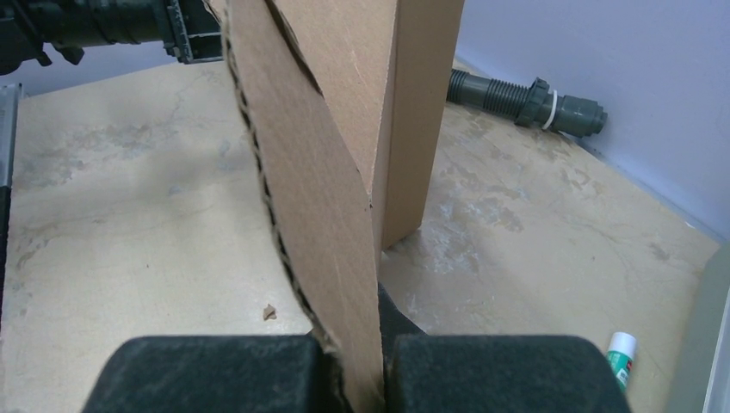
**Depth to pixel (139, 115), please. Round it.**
23 in

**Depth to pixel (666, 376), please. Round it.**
13 in

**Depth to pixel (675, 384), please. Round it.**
13 in

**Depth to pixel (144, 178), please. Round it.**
19 in

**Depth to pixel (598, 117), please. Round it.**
20 in

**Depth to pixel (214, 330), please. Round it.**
14 in

